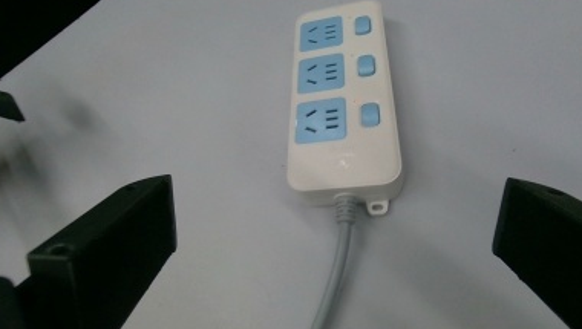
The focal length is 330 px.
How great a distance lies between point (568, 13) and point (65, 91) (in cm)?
49.0

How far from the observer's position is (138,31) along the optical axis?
1.315ft

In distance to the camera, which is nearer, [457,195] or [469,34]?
[457,195]

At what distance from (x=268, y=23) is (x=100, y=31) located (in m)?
0.24

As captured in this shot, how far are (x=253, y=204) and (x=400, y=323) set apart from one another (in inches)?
4.78

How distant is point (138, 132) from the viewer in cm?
31.7

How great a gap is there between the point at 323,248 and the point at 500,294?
0.10 m

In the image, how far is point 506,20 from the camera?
9.86 inches

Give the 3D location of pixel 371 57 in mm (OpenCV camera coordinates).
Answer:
(57, -76, 234)

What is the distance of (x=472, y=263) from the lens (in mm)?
181

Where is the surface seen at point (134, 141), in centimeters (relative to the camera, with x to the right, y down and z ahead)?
(-14.6, -2.1, 31.3)

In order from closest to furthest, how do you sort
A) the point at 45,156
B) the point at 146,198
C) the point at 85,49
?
the point at 146,198 < the point at 45,156 < the point at 85,49

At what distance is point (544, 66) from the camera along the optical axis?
8.74 inches

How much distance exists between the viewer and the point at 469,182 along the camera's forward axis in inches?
7.96

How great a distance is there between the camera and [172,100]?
323 millimetres

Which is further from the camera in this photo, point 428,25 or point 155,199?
point 428,25

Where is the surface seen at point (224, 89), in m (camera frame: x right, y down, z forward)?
(-0.061, -0.069, 0.307)

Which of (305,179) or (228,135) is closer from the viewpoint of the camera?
(305,179)

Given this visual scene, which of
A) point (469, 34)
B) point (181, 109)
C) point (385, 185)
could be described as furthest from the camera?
point (181, 109)

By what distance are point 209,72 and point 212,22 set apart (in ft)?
0.25

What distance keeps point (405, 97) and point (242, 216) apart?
0.15 m

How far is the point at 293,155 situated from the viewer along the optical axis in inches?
8.52

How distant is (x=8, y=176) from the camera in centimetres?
34.6
